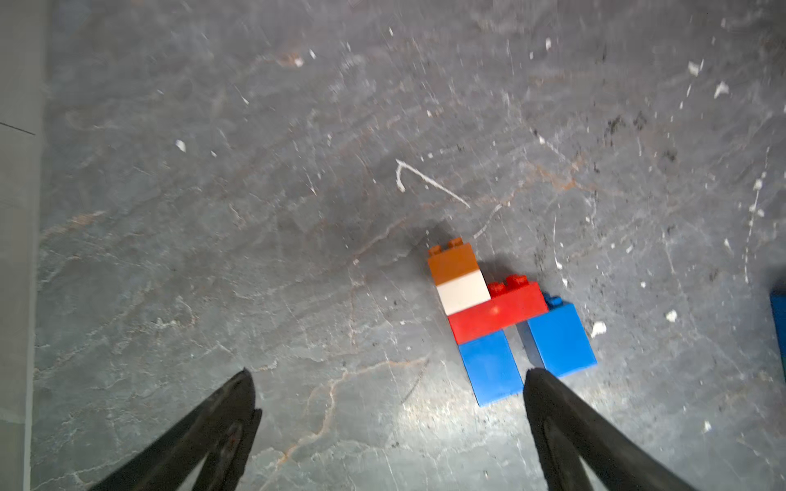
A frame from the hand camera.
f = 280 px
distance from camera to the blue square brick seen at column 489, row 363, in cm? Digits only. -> 17.8
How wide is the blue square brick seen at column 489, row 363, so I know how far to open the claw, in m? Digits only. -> 0.030
